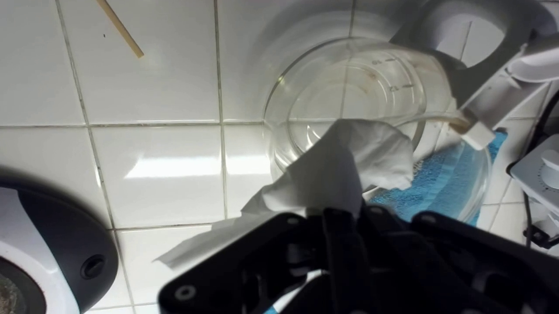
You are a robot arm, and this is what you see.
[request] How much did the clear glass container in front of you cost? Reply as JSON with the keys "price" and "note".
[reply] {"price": null, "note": "The photo doesn't show what the container cost."}
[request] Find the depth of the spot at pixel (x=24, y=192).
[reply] Around 0.275 m.
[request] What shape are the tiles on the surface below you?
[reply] Square or rectangular
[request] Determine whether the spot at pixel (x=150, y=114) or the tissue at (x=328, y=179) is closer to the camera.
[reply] That's the tissue at (x=328, y=179).
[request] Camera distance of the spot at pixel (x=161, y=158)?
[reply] About 0.299 m from the camera.
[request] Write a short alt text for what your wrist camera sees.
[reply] Gripper with white tissue above a tiled counter
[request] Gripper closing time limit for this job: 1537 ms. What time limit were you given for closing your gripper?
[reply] My gripper closing time limit is 1537 ms.
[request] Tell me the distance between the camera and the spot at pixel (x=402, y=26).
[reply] I'd say 0.277 m.
